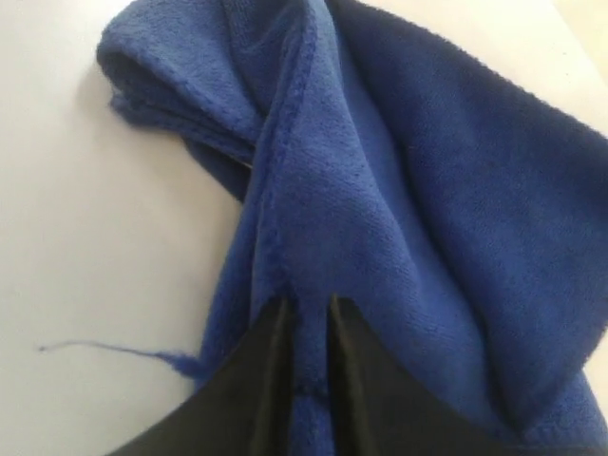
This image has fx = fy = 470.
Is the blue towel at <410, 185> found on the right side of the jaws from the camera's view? Yes
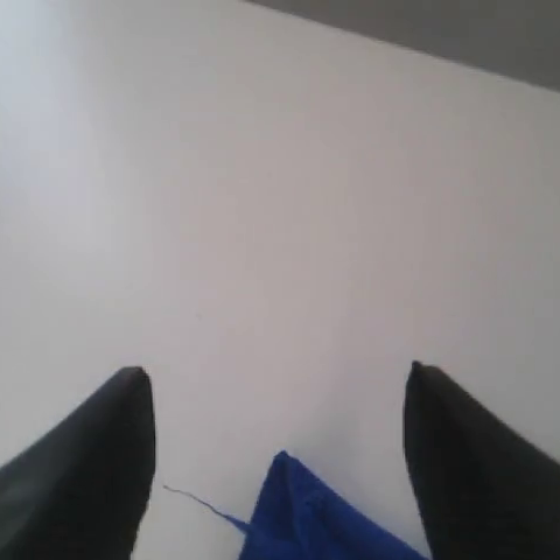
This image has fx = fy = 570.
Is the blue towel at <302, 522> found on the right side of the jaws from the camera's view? Yes
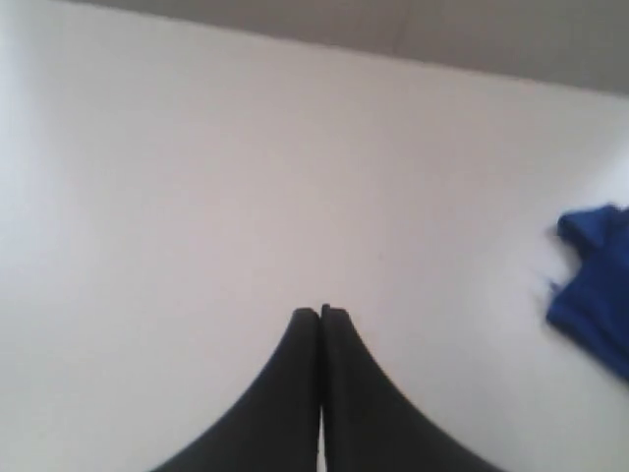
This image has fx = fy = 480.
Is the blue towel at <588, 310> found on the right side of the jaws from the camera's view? Yes
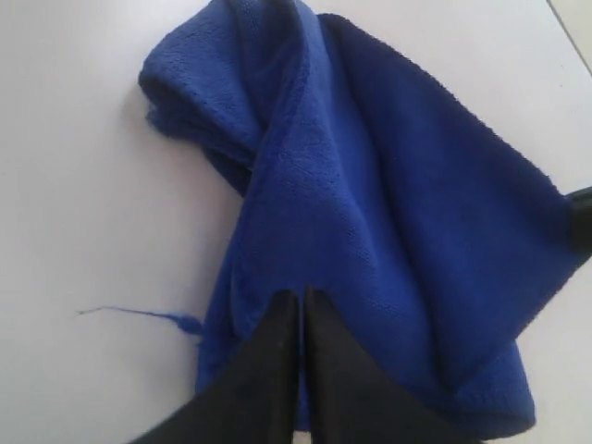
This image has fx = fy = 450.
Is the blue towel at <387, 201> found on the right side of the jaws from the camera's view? Yes
